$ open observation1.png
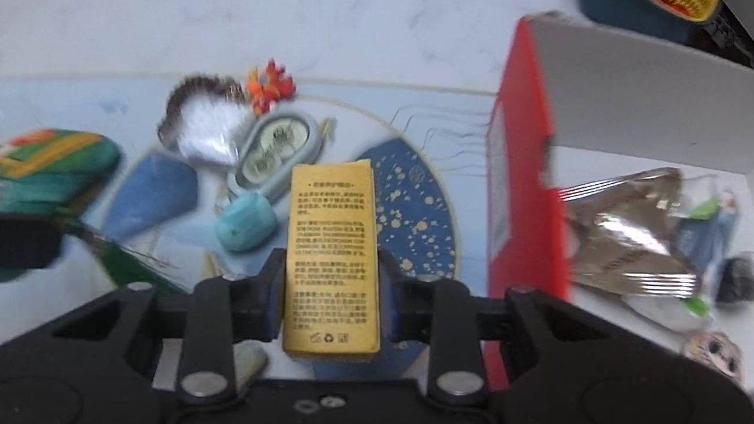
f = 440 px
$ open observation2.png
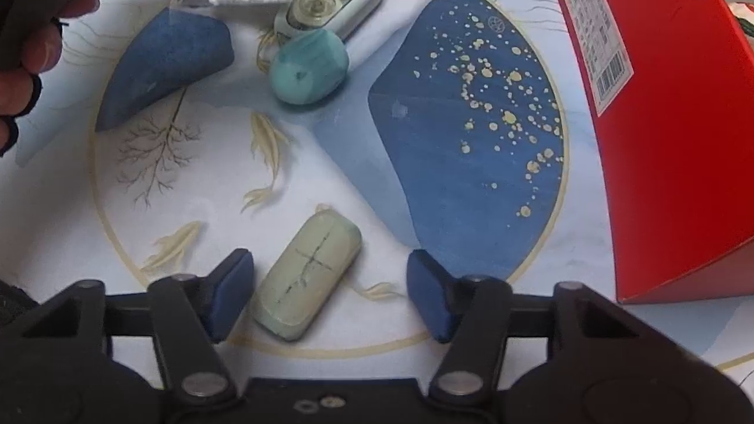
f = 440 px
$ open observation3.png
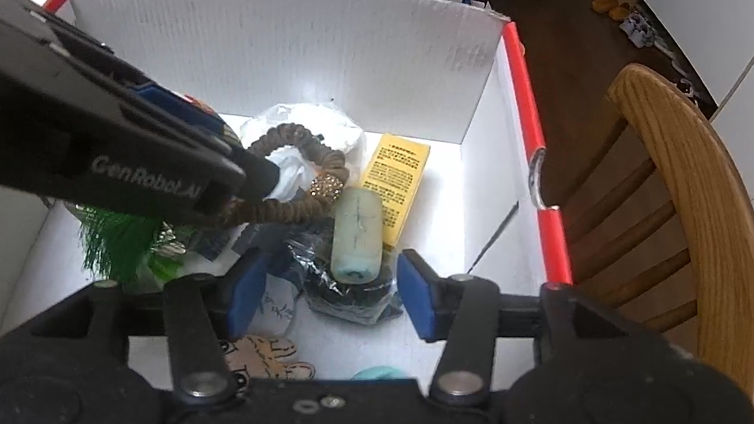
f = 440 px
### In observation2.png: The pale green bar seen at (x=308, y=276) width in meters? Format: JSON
{"value_m": 0.025}

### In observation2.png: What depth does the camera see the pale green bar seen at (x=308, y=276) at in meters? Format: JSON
{"value_m": 0.155}

